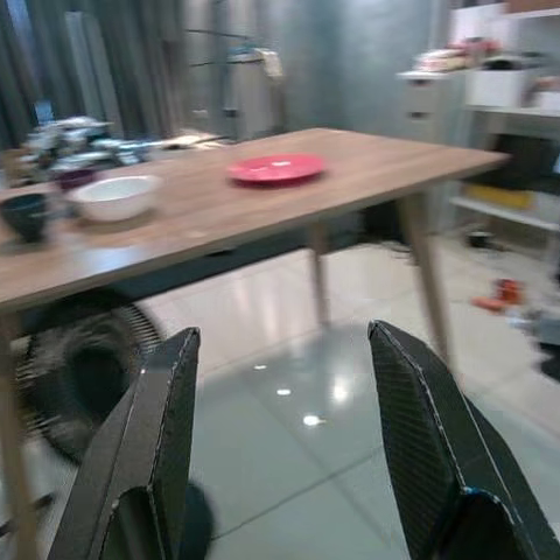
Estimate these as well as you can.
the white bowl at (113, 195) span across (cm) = 14
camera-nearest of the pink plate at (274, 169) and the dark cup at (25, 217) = dark cup
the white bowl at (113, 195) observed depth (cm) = 85
